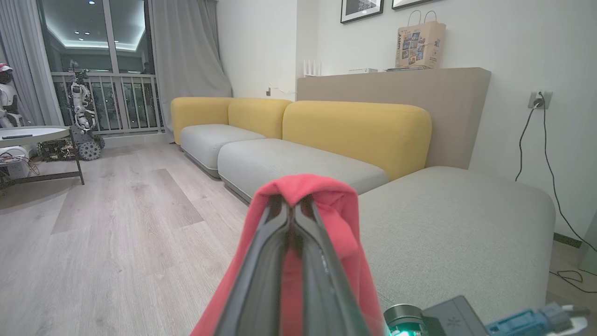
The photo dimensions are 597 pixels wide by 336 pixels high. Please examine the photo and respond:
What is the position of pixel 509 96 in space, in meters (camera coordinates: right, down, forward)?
(1.204, -0.360, 1.243)

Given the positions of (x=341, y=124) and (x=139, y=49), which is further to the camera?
(x=139, y=49)

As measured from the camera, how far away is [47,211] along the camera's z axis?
135.4 centimetres

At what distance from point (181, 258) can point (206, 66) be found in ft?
10.024

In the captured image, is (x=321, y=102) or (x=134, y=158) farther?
(x=134, y=158)

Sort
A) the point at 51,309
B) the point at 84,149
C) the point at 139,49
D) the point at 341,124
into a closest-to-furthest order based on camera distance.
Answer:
1. the point at 51,309
2. the point at 341,124
3. the point at 84,149
4. the point at 139,49

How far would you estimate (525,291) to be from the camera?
1.436ft

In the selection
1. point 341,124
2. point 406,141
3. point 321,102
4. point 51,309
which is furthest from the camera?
point 321,102

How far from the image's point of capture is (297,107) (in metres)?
1.916

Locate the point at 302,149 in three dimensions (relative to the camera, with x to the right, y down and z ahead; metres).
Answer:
(0.037, -0.073, 1.538)

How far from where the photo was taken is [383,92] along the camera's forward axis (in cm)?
156.3

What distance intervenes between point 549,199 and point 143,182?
255.0 centimetres

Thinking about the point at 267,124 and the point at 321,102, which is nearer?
the point at 321,102

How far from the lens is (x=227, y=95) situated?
11.319ft

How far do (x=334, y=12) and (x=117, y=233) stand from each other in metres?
2.449

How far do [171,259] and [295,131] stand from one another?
1.272 metres

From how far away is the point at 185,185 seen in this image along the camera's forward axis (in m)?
1.814

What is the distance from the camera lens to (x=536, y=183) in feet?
3.894

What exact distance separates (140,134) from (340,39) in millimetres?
2945

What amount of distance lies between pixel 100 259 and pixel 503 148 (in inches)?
85.69

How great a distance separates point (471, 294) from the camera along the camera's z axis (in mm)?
427

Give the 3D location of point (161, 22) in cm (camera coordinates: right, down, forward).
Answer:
(-180.9, -185.0, 298.4)

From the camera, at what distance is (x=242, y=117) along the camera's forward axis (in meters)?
2.608
